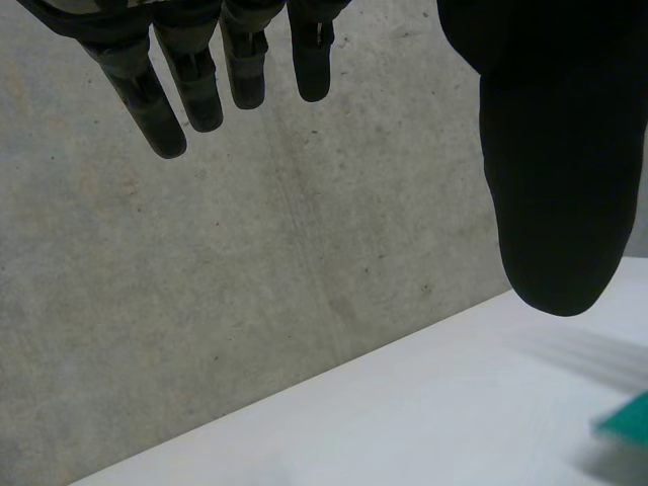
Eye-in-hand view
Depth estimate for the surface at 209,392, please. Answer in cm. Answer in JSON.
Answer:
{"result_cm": 67.5}
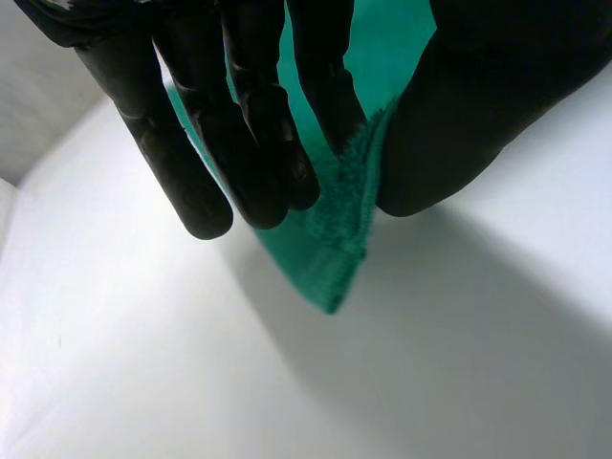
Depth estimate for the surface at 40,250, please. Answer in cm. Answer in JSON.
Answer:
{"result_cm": 40.2}
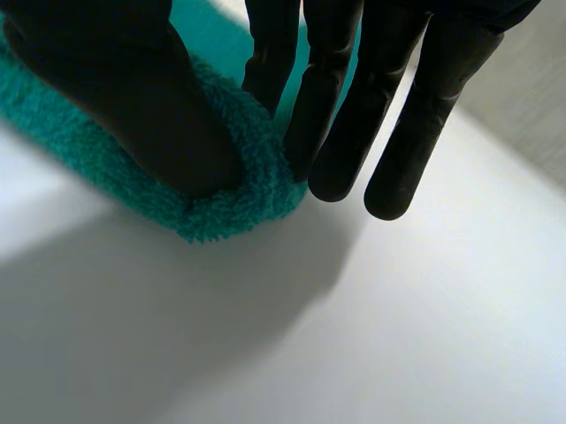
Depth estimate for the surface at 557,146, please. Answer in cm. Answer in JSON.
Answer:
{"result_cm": 51.6}
